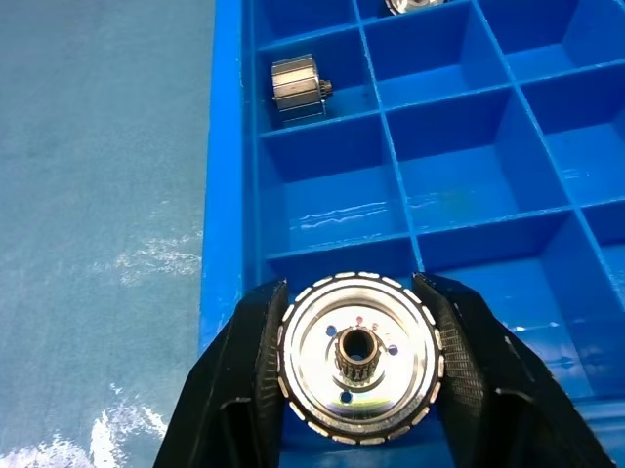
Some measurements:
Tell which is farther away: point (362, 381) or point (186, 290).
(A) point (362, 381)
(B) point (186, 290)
(B)
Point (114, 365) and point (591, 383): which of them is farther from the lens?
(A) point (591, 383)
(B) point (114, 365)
(B)
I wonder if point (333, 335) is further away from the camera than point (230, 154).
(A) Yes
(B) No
(B)
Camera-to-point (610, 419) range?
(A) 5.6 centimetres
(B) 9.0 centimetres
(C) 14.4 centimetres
(B)
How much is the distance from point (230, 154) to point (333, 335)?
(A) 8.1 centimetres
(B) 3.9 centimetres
(A)
